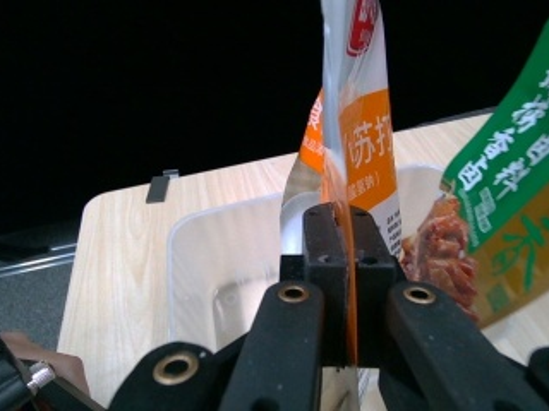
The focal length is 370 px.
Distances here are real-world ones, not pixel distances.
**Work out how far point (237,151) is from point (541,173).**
32.2 inches

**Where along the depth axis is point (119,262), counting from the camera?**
15.3 inches

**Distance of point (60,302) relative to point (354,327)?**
49.5 inches

